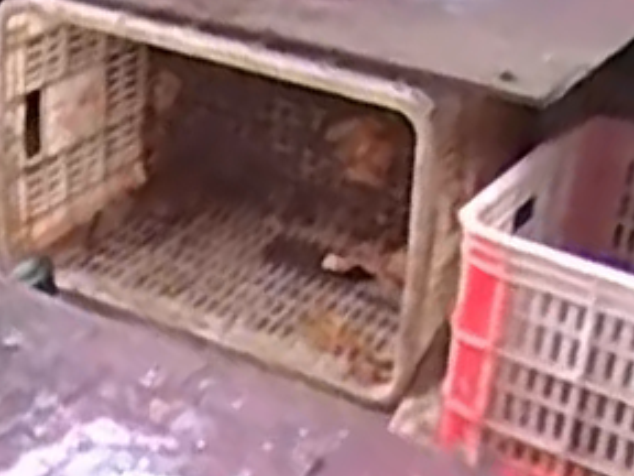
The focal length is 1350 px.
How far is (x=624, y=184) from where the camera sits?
1.442 metres

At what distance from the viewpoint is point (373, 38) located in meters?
1.354

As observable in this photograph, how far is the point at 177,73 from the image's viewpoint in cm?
165.3

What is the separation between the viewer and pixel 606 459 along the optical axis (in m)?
1.194

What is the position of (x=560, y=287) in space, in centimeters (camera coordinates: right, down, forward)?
(20.3, 4.1, 114.7)

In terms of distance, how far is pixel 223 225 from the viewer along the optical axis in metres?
1.648

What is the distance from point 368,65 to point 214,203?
0.436 m

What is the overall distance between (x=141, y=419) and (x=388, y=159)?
2.825 ft

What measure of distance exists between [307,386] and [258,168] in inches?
13.70

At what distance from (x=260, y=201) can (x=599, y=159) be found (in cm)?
44.1

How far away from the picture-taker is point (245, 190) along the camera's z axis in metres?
1.677

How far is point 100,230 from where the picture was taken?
1643 millimetres

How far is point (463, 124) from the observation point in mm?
1334

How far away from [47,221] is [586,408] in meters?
0.714

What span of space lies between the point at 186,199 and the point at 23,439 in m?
0.949

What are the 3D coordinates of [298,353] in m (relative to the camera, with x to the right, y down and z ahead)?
(-0.020, 0.122, 1.448)

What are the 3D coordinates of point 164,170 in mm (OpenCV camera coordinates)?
(-194, -85, 1700)

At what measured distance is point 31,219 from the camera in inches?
61.95
